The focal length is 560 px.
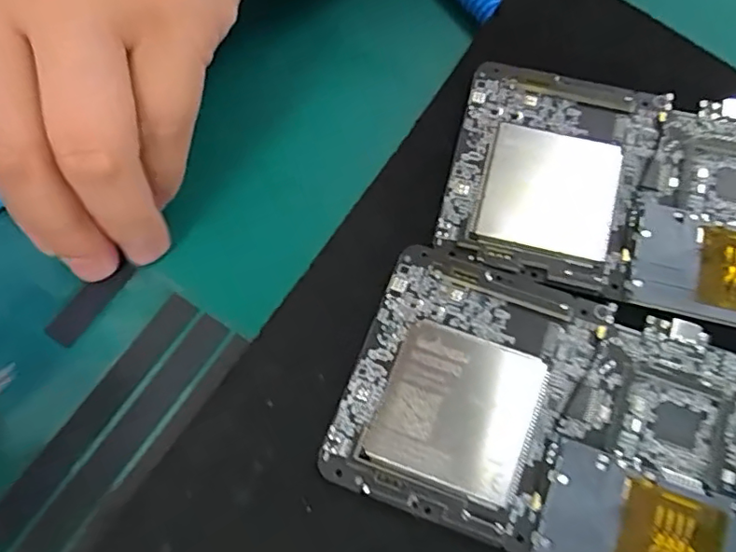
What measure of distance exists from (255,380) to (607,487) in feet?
0.337

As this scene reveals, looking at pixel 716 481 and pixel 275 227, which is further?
pixel 275 227

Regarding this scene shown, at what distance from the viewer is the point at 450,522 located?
0.487ft

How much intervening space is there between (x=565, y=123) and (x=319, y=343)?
0.353 ft

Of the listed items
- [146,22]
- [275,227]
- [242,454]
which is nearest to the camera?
[146,22]

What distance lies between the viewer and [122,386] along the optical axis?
181mm

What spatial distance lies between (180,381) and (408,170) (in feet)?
0.324

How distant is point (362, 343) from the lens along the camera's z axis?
169mm

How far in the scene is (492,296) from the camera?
16.6 cm

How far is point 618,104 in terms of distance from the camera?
0.587 feet

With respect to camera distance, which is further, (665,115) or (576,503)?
(665,115)

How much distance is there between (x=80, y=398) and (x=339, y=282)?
0.084 meters

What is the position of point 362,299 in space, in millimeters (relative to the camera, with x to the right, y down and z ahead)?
(-1, 7, 174)

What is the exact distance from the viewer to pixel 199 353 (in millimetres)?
185

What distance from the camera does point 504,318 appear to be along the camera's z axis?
6.44 inches

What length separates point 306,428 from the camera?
0.164 meters

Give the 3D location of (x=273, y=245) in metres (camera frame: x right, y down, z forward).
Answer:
(-0.031, -0.010, 0.194)

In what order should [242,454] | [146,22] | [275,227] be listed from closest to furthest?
[146,22] → [242,454] → [275,227]

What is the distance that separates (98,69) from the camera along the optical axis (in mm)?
137

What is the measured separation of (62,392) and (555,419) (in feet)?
0.477

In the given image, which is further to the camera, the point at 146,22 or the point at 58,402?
the point at 58,402

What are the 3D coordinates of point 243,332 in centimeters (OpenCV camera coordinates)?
(-3.8, 1.8, 18.5)

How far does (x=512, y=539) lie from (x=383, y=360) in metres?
0.059
